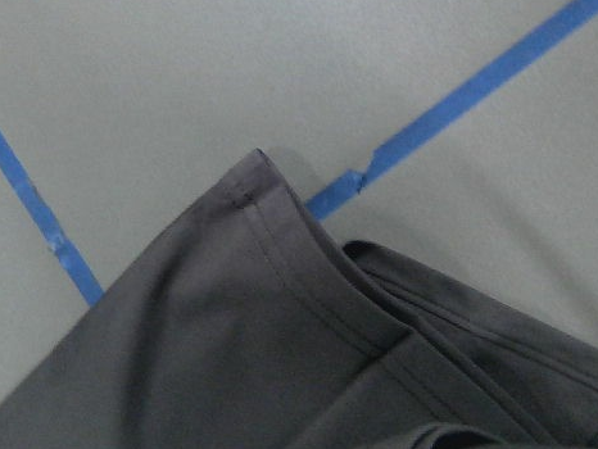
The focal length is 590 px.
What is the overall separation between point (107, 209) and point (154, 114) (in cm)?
4.8

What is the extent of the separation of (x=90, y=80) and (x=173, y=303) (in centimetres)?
10.9

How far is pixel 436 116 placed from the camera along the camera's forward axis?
235 mm

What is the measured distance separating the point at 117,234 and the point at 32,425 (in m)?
0.096

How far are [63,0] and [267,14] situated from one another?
0.331 ft

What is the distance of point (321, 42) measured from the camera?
0.244 meters

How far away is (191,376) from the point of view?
0.829 feet

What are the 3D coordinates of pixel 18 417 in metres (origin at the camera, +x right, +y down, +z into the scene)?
(-0.129, 0.089, 0.268)

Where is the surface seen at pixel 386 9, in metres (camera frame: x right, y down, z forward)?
(0.035, -0.087, 0.239)

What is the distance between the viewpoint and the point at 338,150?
0.796ft

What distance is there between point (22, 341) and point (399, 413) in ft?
0.561

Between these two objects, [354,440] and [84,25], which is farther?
[84,25]

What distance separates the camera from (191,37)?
0.256m

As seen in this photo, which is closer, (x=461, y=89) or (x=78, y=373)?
(x=461, y=89)

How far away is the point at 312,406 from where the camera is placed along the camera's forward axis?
243mm

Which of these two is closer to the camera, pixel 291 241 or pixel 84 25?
pixel 291 241

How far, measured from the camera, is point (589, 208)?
0.739ft

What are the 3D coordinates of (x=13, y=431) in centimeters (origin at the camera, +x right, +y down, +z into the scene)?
(-13.1, 9.5, 26.9)

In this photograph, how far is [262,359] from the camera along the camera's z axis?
0.810ft

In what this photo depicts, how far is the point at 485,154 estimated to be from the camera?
0.231 metres
